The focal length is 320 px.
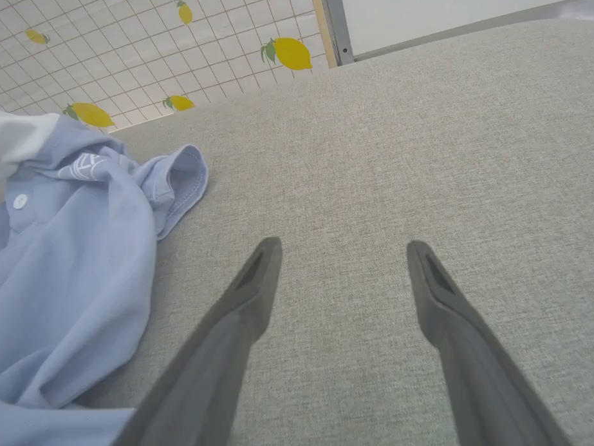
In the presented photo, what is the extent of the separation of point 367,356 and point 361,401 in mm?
20

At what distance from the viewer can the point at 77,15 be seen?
740 millimetres

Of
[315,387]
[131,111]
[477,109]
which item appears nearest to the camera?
[315,387]

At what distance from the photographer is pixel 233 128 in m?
0.320

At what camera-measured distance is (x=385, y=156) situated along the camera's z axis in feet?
0.736

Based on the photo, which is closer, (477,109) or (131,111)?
(477,109)

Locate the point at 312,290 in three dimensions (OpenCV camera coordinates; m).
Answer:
(0.010, 0.038, 0.178)

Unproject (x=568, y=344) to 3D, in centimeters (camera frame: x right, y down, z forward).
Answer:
(12.1, 5.4, 12.6)

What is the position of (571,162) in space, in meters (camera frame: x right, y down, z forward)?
(0.173, -0.038, 0.178)

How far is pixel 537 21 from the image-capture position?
303mm

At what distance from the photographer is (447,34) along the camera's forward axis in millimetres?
872

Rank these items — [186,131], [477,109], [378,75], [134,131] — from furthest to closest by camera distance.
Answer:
[134,131]
[186,131]
[378,75]
[477,109]

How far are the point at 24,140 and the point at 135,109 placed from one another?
759mm

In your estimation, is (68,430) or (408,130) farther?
(408,130)

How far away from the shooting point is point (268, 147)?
0.907ft

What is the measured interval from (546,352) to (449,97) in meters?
0.202

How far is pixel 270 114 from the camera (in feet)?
1.039

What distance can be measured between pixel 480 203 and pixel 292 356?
0.138 m

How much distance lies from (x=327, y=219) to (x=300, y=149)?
8.1 cm

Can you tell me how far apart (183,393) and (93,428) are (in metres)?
0.120

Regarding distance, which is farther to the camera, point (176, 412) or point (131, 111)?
point (131, 111)

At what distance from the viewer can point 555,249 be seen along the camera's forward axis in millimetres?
150

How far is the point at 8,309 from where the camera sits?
0.576 ft
